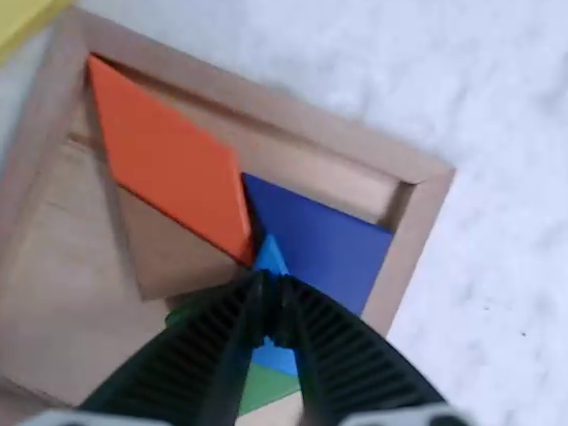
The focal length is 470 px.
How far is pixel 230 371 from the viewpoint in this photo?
0.323ft

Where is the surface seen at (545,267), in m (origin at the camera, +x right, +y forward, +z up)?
(0.078, 0.142, -0.016)

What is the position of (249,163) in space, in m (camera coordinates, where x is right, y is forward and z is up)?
(-0.010, 0.131, 0.014)

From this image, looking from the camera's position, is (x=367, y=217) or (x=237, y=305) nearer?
(x=237, y=305)

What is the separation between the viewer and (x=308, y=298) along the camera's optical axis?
0.114m

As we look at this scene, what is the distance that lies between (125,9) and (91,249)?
67 millimetres

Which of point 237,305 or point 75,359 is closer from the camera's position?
point 237,305

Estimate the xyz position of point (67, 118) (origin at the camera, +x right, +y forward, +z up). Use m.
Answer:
(-0.059, 0.128, 0.026)

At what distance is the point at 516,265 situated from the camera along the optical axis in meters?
0.142

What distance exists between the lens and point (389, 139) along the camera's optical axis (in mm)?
127

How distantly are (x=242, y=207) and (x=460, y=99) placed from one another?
6.9 cm

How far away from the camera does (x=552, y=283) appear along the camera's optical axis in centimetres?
14.3

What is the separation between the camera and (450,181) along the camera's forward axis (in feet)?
0.425

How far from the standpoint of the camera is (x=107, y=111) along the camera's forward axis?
0.124m

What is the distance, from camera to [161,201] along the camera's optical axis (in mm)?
127

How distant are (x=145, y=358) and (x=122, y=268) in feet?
0.153

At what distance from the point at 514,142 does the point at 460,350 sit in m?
0.064

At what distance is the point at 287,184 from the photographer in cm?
13.1

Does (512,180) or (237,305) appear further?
(512,180)

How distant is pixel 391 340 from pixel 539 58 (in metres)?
0.092

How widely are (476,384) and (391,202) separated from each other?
64mm
